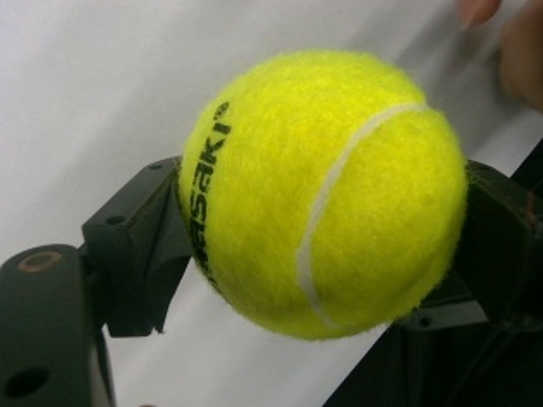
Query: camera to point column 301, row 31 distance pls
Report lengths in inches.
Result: roughly 6.3 inches
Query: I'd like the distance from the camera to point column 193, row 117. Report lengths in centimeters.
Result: roughly 16.0 centimeters
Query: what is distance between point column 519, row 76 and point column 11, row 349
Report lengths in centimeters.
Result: roughly 19.6 centimeters
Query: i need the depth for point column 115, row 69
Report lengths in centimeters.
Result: roughly 15.2 centimeters
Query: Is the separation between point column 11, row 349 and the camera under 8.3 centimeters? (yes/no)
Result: yes
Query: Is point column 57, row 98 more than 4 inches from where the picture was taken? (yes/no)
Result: yes
